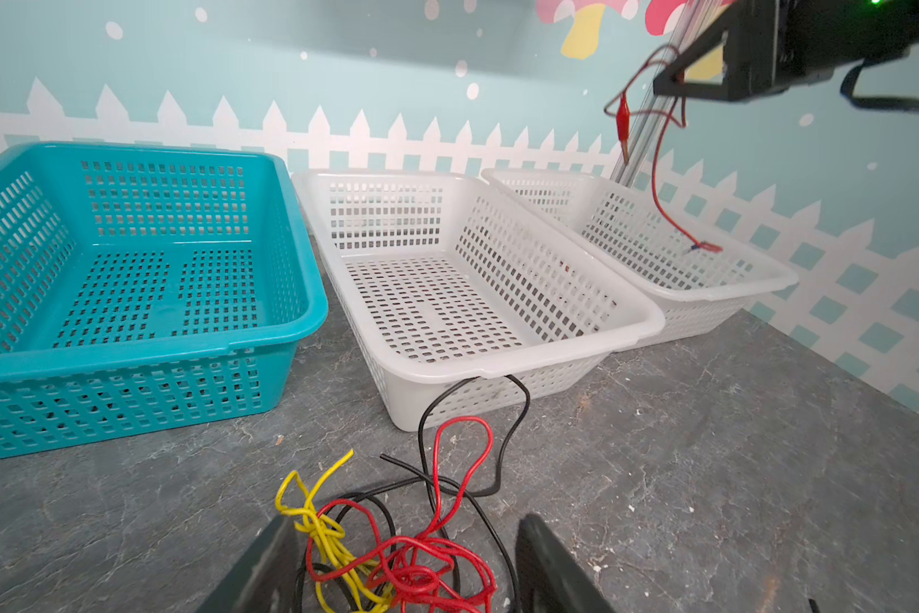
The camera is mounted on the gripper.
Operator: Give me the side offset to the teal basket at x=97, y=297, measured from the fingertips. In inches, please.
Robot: left: 12.2 inches
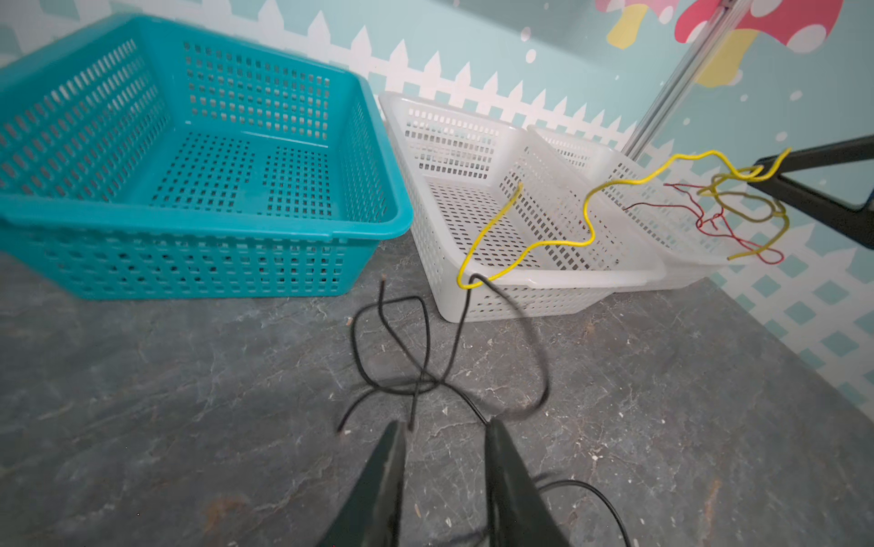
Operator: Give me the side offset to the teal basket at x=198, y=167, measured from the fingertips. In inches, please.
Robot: left: 10.9 inches
